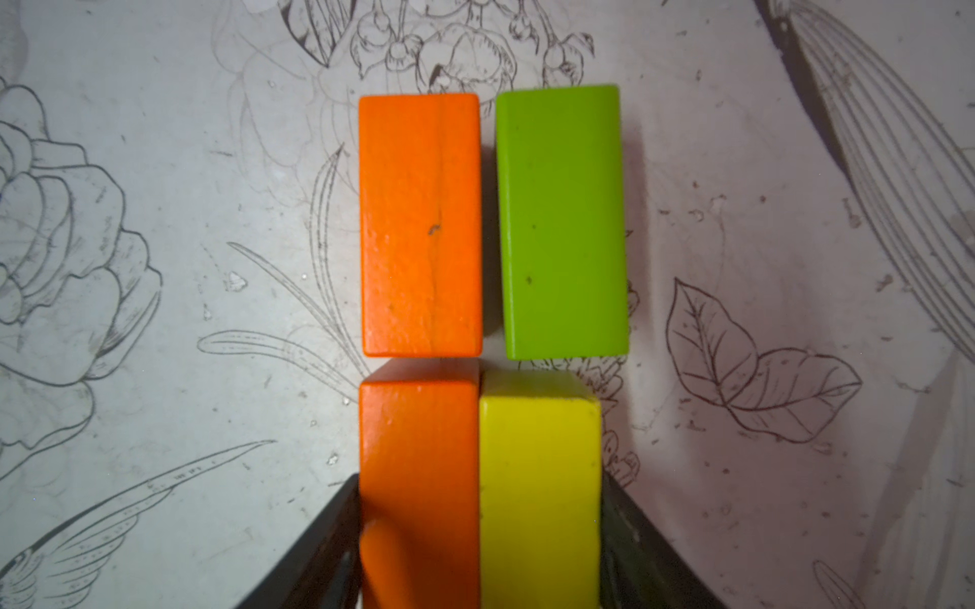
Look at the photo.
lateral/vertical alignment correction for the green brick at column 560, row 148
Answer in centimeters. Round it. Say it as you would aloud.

right two centimetres, up eight centimetres

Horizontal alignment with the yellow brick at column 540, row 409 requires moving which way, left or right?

right

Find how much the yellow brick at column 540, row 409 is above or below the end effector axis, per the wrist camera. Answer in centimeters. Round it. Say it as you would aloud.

up three centimetres

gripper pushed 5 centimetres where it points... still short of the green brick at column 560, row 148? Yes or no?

no

